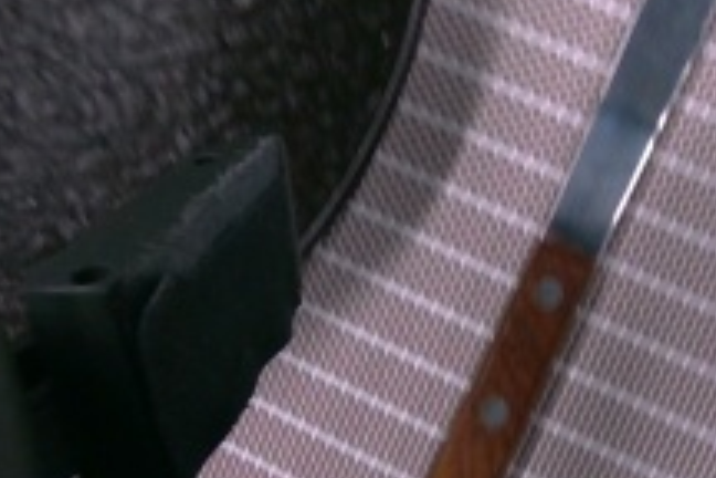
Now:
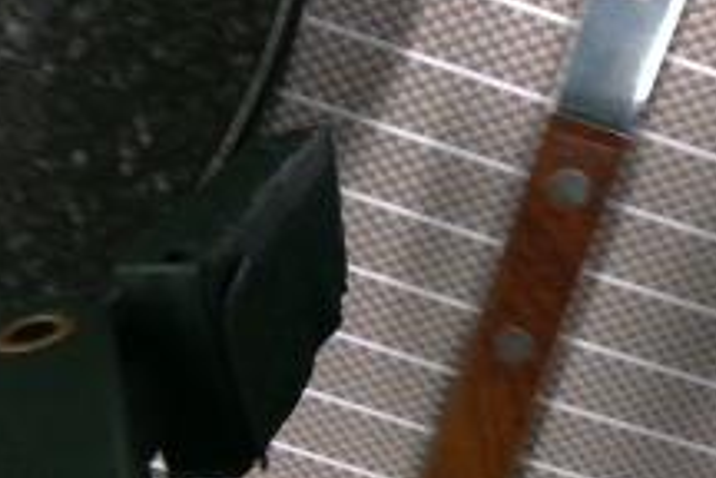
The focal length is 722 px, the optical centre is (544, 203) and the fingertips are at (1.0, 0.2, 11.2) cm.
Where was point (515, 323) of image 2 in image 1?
[496, 394]
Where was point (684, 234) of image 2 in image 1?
[638, 348]
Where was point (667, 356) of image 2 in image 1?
[621, 447]
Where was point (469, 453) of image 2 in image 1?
out of view
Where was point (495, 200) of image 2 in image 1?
[492, 304]
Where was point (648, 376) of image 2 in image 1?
[604, 462]
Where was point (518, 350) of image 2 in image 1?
[497, 417]
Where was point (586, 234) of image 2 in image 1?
[557, 332]
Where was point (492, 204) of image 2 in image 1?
[489, 306]
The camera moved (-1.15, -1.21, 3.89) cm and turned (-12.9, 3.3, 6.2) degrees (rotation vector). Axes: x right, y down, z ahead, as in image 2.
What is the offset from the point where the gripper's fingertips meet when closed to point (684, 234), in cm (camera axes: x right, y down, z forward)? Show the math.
Same point in image 1: (638, 348)
Lens distortion: small
With the camera's turn undone = (638, 348) rotated by (12.9, -3.3, -6.2) degrees = (601, 175)
Shift in x = 601 - 684 = -83 px
Pixels from centre = 601 - 544 = 57 px
Depth = (focal length * move right - pixels from centre * move ahead) / shift = (722 * (-1.15) - 57 * 3.89) / (-83) = (-830.3 - 221.73) / (-83) = -1052.03 / (-83) = 12.7 cm
Right of the camera = (x - centre x) * depth / focal length = (684 - 544) * 12.7 / 722 = 2.5 cm
Down from the camera = (y - centre y) * depth / focal length = (234 - 203) * 12.7 / 722 = 0.5 cm
From the fingertips = (right, down, depth) - fingertips = (2.5, 0.5, 12.7) - (1.0, 0.2, 11.2) = (1.5, 0.3, 1.5) cm
Between the fingers? maybe
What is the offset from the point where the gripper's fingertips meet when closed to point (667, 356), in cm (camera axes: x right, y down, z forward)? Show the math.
Same point in image 1: (621, 447)
Lens distortion: small
With the camera's turn undone = (621, 447) rotated by (12.9, -3.3, -6.2) degrees = (592, 269)
Shift in y = 269 - 356 = -87 px
Pixels from centre = 269 - 203 = 66 px
Depth = (focal length * move down - pixels from centre * move ahead) / shift = (722 * (-1.21) - 66 * 3.89) / (-87) = (-873.62 - 256.74) / (-87) = -1130.36 / (-87) = 13.0 cm
Right of the camera = (x - centre x) * depth / focal length = (667 - 544) * 13.0 / 722 = 2.2 cm
Down from the camera = (y - centre y) * depth / focal length = (356 - 203) * 13.0 / 722 = 2.8 cm
From the fingertips = (right, down, depth) - fingertips = (2.2, 2.8, 13.0) - (1.0, 0.2, 11.2) = (1.2, 2.6, 1.8) cm
Between the fingers? no
